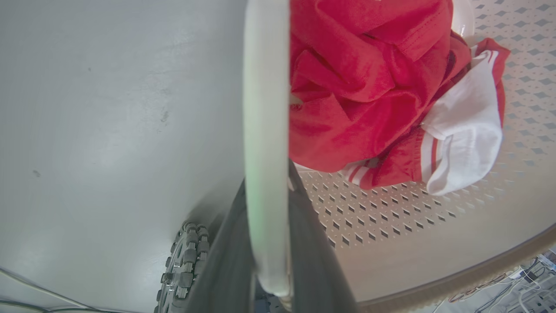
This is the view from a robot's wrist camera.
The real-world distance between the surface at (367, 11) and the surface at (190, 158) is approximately 32.3 cm.
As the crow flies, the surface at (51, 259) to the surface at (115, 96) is 39.2 cm.
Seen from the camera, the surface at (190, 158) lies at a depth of 36.5 cm.
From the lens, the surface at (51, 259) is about 40.3 cm away.
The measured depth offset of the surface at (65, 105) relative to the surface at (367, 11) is 11.9 cm.
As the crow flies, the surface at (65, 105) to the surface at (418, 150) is 44.9 cm.
